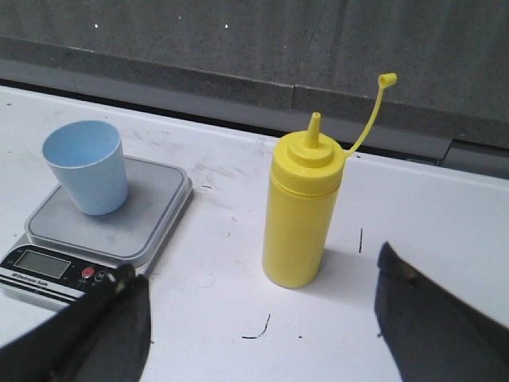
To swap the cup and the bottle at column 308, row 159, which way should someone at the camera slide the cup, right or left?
right
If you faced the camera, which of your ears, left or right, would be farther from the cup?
left
